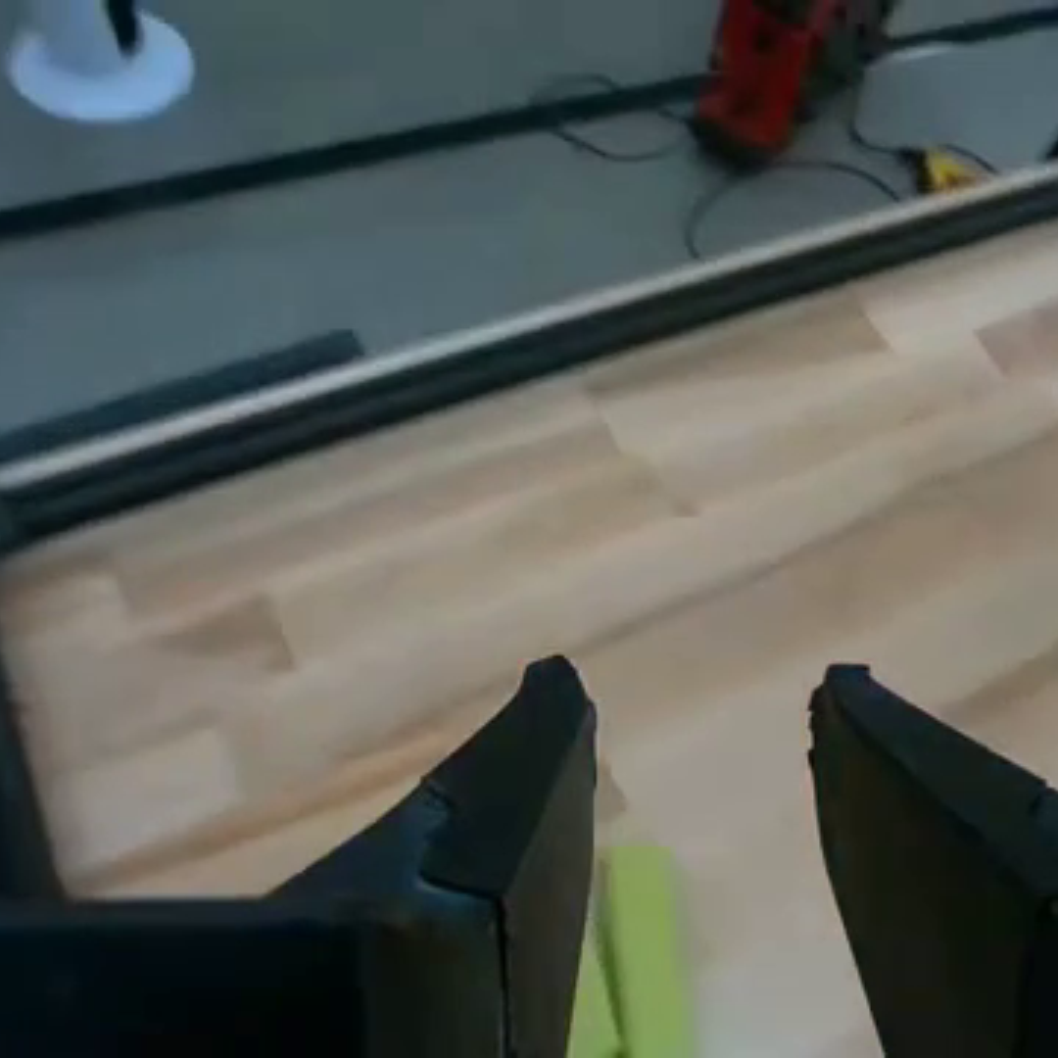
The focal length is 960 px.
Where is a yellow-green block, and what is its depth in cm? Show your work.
Position in the image: (642, 924)
Edges: (607, 958), (683, 948)
Apparent size = sqrt((683 - 607)^2 + (958 - 948)^2) = 77 px
True size: about 2.9 cm
Distance from the camera = focal length * true size / apparent size = 960 * 2.9 / 77 = 36.2 cm
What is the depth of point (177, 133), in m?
1.648
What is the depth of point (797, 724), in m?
0.417
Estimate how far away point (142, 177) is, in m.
1.591
